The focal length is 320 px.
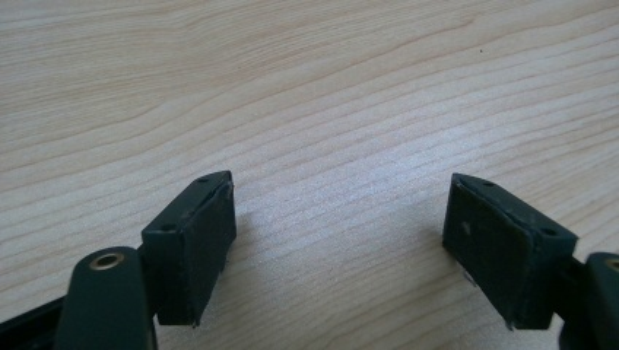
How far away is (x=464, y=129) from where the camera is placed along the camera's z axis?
132 mm

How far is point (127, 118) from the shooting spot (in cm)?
13.3

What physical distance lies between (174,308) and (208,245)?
1.5 cm

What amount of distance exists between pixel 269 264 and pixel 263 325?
1.9 cm

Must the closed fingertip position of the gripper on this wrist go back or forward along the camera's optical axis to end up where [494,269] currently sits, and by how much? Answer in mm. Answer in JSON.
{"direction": "back", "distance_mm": 39}

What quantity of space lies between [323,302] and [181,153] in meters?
0.078

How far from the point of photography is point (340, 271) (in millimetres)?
106

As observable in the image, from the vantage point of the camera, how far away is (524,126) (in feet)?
0.435

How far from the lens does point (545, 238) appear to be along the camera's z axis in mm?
62

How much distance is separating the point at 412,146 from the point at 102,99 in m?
0.134

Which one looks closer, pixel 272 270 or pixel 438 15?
pixel 272 270

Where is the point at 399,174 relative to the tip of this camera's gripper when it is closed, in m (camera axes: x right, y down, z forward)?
(0.025, -0.008, 0.009)

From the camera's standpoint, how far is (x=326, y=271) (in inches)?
4.18

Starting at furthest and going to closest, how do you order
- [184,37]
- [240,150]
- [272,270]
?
[184,37]
[240,150]
[272,270]

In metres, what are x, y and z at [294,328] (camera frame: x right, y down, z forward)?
(-0.005, 0.048, 0.098)

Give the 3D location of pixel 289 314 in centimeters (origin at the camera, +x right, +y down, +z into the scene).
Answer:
(-0.6, 4.4, 10.0)

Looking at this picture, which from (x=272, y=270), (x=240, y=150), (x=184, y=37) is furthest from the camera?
(x=184, y=37)

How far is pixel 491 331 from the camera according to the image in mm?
98

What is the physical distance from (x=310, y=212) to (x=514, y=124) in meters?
0.095

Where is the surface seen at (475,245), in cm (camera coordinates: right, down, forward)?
(4.2, 1.8, 8.1)

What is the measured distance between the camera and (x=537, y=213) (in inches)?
2.77

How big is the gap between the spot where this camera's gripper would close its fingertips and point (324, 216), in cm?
0.9

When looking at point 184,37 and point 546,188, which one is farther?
point 184,37

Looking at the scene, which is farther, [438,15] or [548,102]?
[438,15]

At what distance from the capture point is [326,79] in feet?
0.473

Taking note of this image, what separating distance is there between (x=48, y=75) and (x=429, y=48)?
7.07 inches

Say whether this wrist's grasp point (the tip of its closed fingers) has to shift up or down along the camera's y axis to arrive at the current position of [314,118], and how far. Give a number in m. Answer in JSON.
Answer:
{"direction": "up", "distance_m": 0.031}
